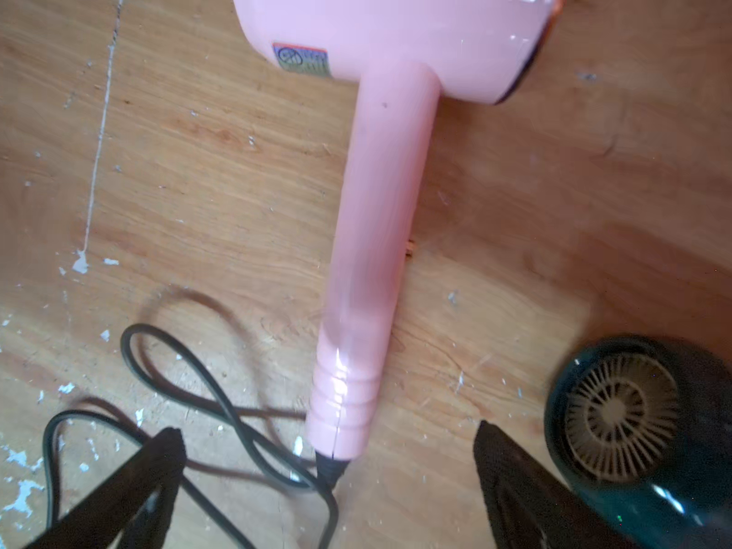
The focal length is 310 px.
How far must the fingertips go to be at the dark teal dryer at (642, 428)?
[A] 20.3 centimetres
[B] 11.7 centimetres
B

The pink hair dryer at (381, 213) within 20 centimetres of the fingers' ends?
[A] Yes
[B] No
A

